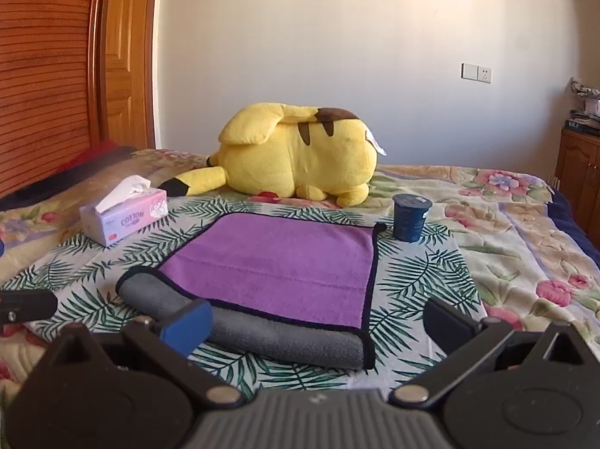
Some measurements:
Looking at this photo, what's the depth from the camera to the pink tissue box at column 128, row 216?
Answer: 45.6 centimeters
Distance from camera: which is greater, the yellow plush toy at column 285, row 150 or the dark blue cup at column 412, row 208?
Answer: the yellow plush toy
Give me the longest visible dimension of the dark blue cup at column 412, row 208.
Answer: 7.8 centimeters
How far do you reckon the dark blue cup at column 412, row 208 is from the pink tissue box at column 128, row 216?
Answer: 45.3 centimeters
